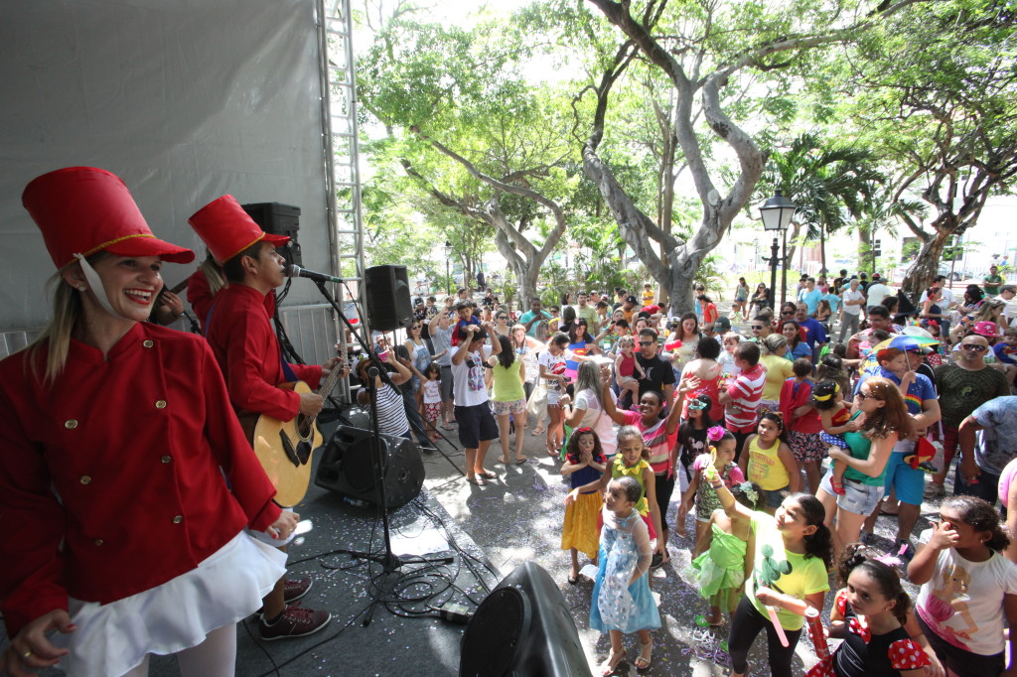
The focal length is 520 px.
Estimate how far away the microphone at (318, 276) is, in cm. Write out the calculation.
Edge pixels: (285, 269), (344, 280)
Actual span across the view ≈ 32.4 cm
Apparent span = √((344 − 285)² + (280 − 269)²) = 60 px
Distance from the camera = focal length × actual span ÷ apparent span = 520 × 32.4 ÷ 60 = 280.8 cm
